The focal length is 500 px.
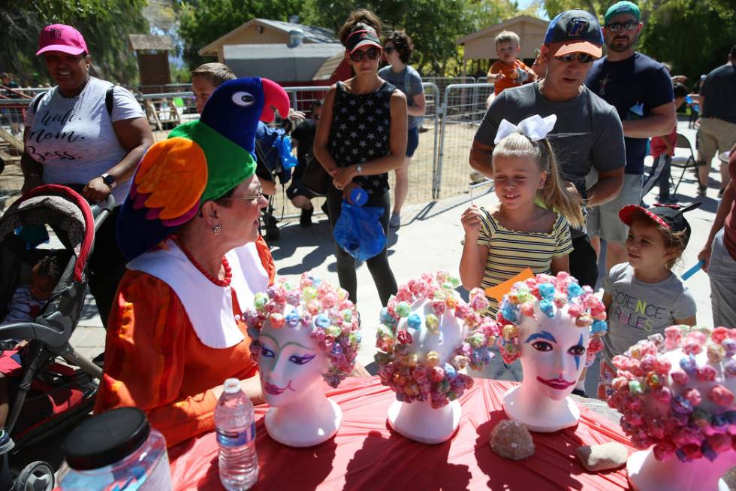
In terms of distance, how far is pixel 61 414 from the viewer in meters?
2.59

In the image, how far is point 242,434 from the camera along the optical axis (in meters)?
1.25

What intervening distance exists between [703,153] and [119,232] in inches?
315

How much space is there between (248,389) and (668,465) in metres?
1.20

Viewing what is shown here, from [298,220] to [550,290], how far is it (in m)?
5.37

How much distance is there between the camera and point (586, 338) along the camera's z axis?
137 cm

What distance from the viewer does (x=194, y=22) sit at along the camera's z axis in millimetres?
39781

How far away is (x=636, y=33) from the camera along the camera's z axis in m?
3.03

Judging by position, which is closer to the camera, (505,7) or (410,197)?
(410,197)

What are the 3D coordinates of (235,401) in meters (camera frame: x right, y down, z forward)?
(-0.34, 0.40, 1.26)

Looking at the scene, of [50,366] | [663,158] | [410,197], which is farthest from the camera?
[410,197]

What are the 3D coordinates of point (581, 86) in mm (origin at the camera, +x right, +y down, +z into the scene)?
(1071, -794, 2486)

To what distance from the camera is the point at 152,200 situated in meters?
1.44

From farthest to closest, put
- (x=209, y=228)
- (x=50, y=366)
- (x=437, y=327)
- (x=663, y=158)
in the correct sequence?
(x=663, y=158) > (x=50, y=366) > (x=209, y=228) > (x=437, y=327)

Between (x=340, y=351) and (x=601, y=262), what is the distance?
4.38 meters

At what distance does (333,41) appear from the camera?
24.3 m

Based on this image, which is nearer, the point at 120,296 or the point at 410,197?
the point at 120,296

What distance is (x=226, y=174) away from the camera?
1563 mm

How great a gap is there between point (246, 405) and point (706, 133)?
7.81 metres

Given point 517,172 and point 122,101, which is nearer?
point 517,172

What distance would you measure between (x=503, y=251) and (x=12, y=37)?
66.4 feet

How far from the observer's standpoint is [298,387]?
1.33 meters

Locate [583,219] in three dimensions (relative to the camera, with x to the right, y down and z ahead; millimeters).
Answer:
(1024, -125, 2359)
